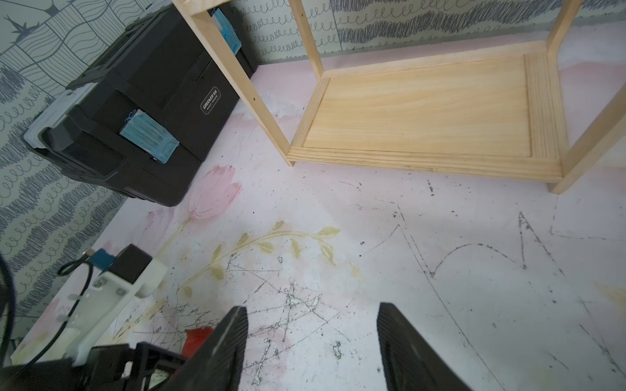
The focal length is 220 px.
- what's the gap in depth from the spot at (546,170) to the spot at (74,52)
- That's about 8.9 in.
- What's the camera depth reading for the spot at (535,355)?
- Estimated at 6.4 in.
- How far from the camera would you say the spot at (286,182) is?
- Estimated at 13.2 in.
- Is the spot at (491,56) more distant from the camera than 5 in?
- Yes
